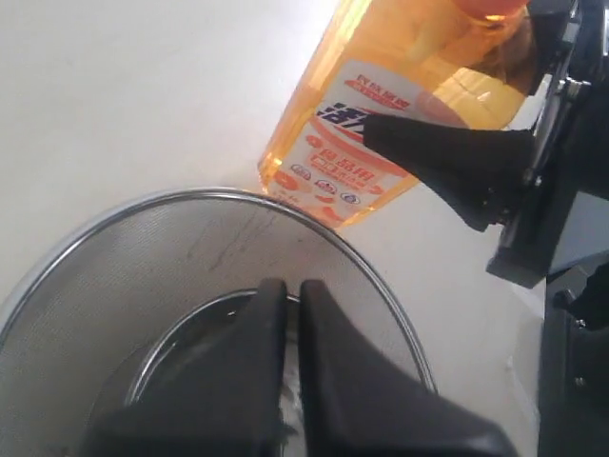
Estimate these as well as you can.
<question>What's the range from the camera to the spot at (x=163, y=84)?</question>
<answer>About 370 millimetres</answer>
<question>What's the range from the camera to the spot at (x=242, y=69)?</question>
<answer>About 432 millimetres</answer>
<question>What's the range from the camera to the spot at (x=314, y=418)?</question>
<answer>About 81 millimetres</answer>
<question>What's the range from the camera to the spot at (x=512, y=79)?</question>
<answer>About 210 millimetres</answer>
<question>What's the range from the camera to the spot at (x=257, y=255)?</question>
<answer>About 289 millimetres</answer>
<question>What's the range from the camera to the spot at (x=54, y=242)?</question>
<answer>About 269 millimetres</answer>
